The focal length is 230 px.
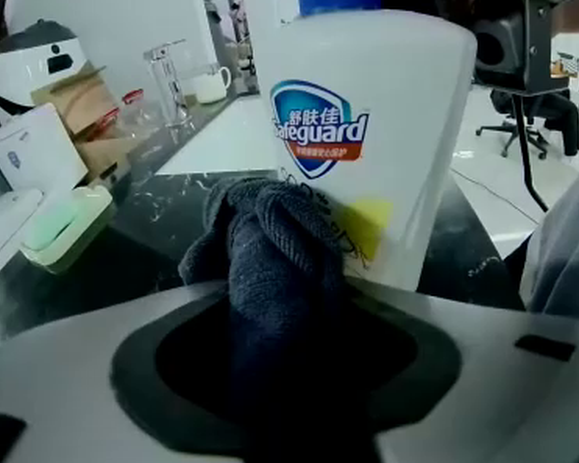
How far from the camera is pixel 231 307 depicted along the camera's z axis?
91mm

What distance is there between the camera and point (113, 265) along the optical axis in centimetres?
19.1

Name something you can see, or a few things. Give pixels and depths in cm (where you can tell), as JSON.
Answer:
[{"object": "cloth", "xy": [278, 243], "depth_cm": 9.1}, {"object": "soap dispenser", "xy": [367, 133]}]

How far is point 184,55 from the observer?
860mm

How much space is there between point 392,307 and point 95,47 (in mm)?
1639

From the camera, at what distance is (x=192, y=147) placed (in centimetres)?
36.2

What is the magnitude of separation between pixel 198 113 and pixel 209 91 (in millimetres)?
91

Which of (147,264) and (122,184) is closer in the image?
(147,264)

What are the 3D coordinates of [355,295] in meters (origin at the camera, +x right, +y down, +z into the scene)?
(0.025, 0.026, 0.094)

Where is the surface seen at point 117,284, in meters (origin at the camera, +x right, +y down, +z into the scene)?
(-0.141, 0.052, 0.177)

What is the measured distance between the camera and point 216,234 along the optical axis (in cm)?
10.5

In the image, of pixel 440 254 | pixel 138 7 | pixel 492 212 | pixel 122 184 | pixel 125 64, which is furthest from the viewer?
pixel 492 212

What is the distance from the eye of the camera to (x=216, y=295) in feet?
0.302

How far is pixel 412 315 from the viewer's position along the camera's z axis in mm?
79

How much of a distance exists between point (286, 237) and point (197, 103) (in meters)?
0.647

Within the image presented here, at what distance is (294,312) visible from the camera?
8.5 centimetres

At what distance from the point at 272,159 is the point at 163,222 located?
0.496ft

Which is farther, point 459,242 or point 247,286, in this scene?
point 459,242
